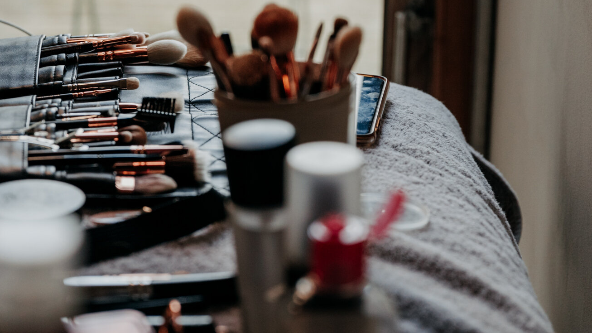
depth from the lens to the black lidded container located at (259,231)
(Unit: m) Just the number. 0.922
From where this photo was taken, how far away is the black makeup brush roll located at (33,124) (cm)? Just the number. 114.3
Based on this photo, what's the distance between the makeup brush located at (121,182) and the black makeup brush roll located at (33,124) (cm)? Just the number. 10.8
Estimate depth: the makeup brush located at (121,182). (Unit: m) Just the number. 1.066
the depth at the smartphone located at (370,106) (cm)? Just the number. 123.5
